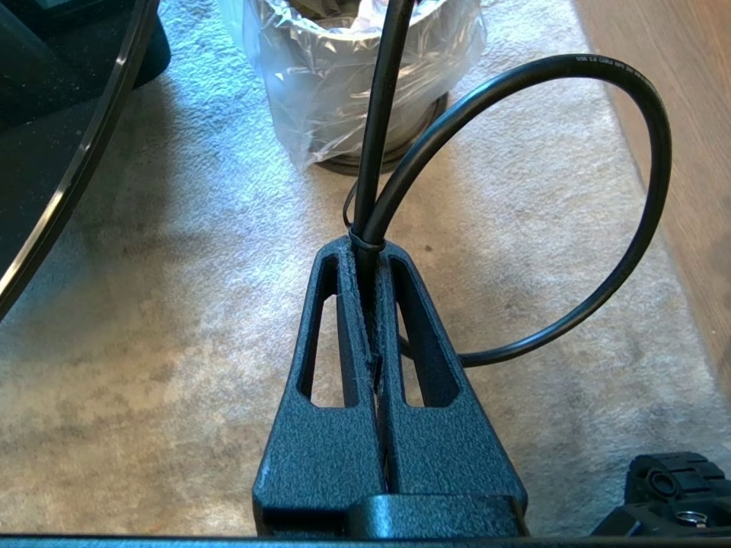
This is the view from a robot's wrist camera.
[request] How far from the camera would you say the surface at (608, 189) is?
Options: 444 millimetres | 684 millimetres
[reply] 684 millimetres
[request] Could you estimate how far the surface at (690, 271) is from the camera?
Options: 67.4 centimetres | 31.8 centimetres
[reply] 67.4 centimetres
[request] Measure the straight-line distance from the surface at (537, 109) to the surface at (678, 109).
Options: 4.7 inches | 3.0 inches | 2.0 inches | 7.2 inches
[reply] 7.2 inches
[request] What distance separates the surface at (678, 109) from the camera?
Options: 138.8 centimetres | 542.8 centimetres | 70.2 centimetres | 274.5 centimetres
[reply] 70.2 centimetres
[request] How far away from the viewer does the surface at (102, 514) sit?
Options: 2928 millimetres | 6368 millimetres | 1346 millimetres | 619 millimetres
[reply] 619 millimetres
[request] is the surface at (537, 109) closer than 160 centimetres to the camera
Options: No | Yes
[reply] Yes
